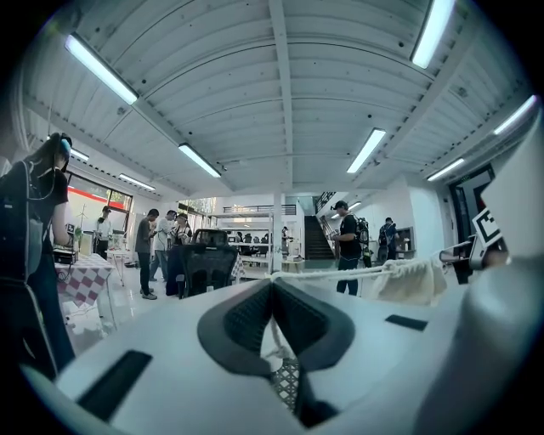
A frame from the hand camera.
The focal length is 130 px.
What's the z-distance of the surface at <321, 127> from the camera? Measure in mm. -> 1807 mm.
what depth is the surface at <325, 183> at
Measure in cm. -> 372.9 cm.
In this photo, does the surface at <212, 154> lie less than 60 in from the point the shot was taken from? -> No.
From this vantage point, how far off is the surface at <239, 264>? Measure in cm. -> 241.6 cm.
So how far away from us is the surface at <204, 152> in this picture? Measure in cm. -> 241.6 cm.
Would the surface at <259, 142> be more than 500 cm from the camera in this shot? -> No.
